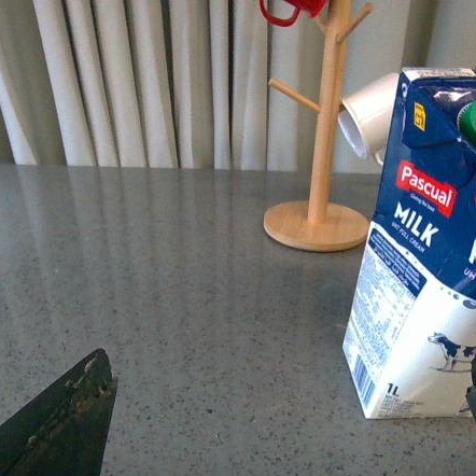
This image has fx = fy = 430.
Right or left: which direction should I push the wooden mug tree at pixel 313,225 to close its gap with the photo's centre line?
[A] right [B] left
Answer: [B] left
Reading the photo row by row from the top, which of the wooden mug tree at pixel 313,225 or the cup at pixel 366,113 would you reach first?
[A] the cup [B] the wooden mug tree
Answer: [A] the cup
Which side of the cup at pixel 366,113 do I put my fingers on to slide it closer to the gripper, left or right, in the camera view?
[A] right [B] left
Answer: [A] right
